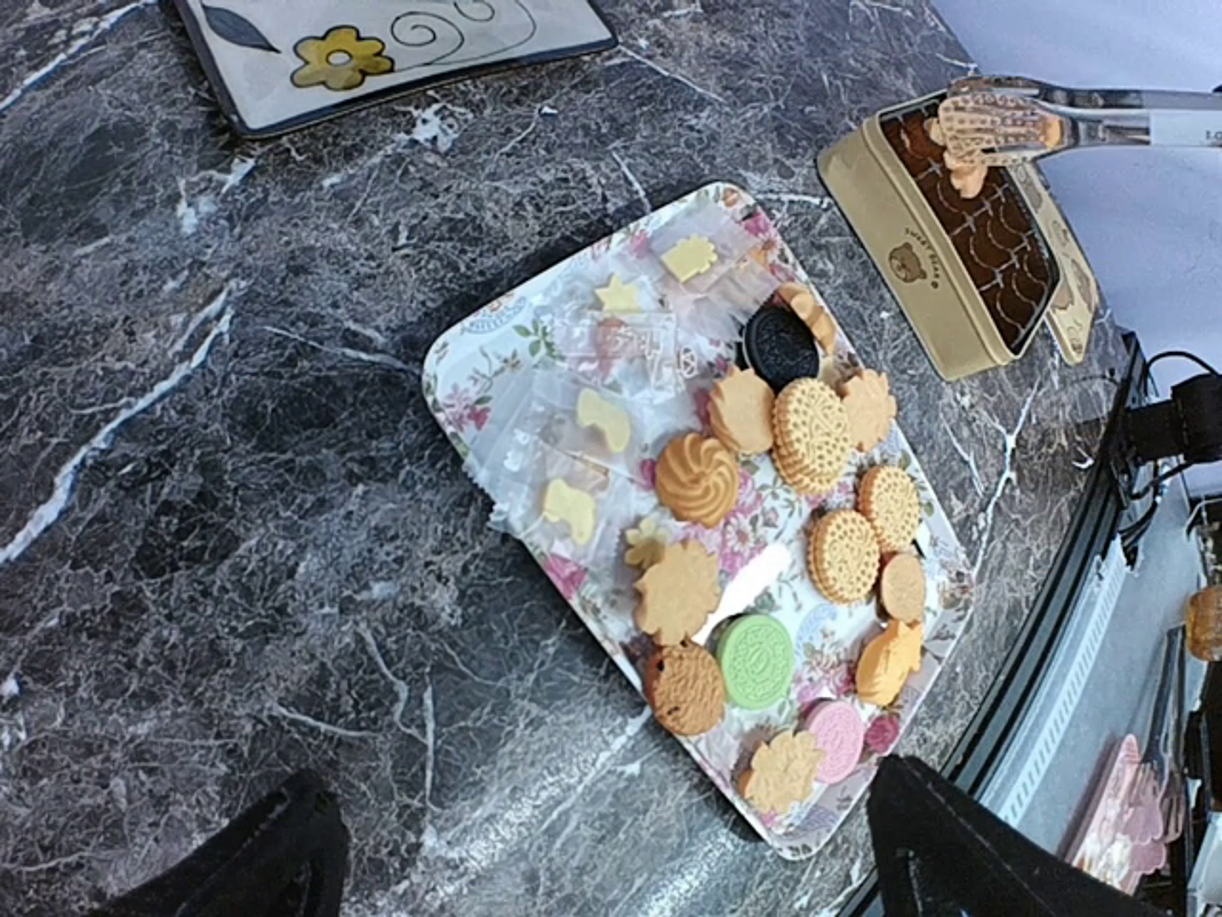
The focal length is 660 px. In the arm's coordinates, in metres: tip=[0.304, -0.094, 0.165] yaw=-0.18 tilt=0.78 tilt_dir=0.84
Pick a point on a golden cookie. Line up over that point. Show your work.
Golden cookie: pixel (739, 402)
Going straight down, the gripper lands at: (420, 693)
Error right in the picture ~ 0.133 m
Error up in the picture ~ 0.121 m
Picture right, in the arm's axes = (cos(yaw), sin(yaw)) = (cos(-0.18), sin(-0.18)) = (0.984, -0.179)
Picture up, in the arm's axes = (-sin(yaw), cos(yaw)) = (0.179, 0.984)
Move = error right * picture right + error up * picture up = 0.133 * (0.984, -0.179) + 0.121 * (0.179, 0.984) = (0.153, 0.095) m
New position = tip + move = (0.304, -0.094) + (0.153, 0.095) = (0.457, 0.001) m
Distance to move = sqrt(0.153**2 + 0.095**2) = 0.180 m
Lined up before the move (within 0.02 m)? 0.180 >= 0.02, so no
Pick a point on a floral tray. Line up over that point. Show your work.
Floral tray: pixel (472, 362)
Going straight down, the gripper lands at: (420, 693)
Error right in the picture ~ 0.016 m
Error up in the picture ~ 0.127 m
Picture right, in the arm's axes = (cos(yaw), sin(yaw)) = (cos(-0.18), sin(-0.18)) = (0.984, -0.179)
Picture up, in the arm's axes = (-sin(yaw), cos(yaw)) = (0.179, 0.984)
Move = error right * picture right + error up * picture up = 0.016 * (0.984, -0.179) + 0.127 * (0.179, 0.984) = (0.038, 0.122) m
New position = tip + move = (0.304, -0.094) + (0.038, 0.122) = (0.342, 0.028) m
Distance to move = sqrt(0.038**2 + 0.122**2) = 0.128 m
Lined up before the move (within 0.02 m)? 0.128 >= 0.02, so no
